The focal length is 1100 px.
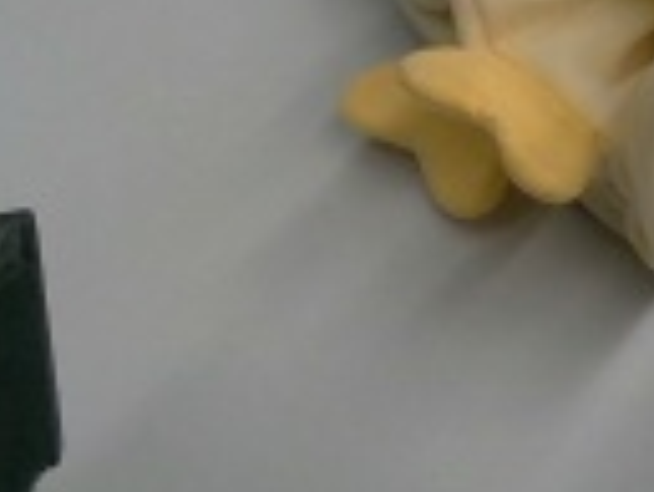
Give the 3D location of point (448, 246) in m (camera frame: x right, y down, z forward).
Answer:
(0.030, 0.000, 0.261)

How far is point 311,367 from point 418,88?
2.62 inches

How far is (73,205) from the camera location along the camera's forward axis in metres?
0.279

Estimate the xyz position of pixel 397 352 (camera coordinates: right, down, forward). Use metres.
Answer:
(0.016, 0.023, 0.245)

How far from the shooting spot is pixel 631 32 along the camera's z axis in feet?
0.744

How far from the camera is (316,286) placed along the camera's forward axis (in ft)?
0.844

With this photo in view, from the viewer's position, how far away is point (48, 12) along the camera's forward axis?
325mm

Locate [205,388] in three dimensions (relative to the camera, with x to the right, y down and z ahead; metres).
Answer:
(-0.025, 0.030, 0.244)

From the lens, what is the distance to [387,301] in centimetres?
25.4

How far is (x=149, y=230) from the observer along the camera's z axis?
0.893 feet

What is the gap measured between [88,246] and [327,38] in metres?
0.089

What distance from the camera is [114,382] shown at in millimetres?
247

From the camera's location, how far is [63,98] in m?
0.302

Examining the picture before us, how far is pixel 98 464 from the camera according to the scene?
9.28 inches

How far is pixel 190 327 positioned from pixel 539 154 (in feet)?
0.299

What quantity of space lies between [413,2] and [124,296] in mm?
97

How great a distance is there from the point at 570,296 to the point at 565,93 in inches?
1.99

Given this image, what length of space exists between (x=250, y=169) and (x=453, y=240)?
5.6cm
